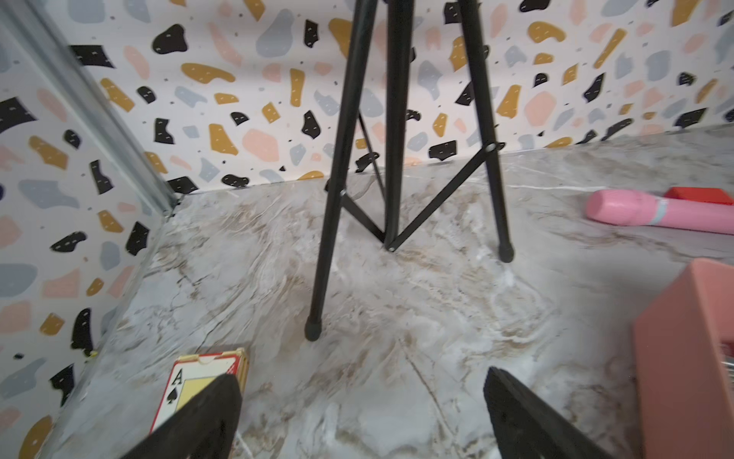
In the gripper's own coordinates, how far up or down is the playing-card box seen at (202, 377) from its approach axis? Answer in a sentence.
The gripper's vertical error to the playing-card box seen at (202, 377), expressed in its own frame, is 0.123 m down.
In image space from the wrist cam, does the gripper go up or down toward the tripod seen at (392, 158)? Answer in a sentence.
Shift up, then it points at the tripod seen at (392, 158).
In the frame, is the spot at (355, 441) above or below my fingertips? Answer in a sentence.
In the frame, the spot at (355, 441) is below the fingertips.
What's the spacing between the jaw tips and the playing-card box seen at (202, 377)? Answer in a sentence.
Distance is 0.212 m.
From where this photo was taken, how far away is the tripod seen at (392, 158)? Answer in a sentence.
It's 0.232 m away.
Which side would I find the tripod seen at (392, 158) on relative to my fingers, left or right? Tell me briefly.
The tripod seen at (392, 158)? right.
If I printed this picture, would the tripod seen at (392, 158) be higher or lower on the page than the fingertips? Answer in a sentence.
In the picture, the tripod seen at (392, 158) appears higher than the fingertips.
